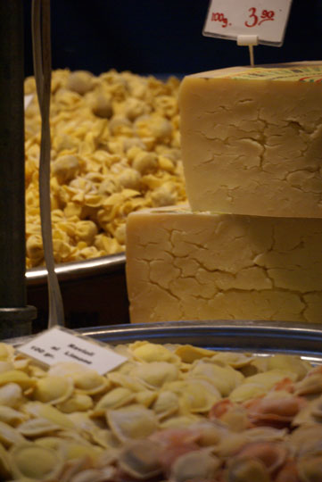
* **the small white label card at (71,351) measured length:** 9.5 centimeters.
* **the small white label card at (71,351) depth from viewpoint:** 95.1 centimeters.
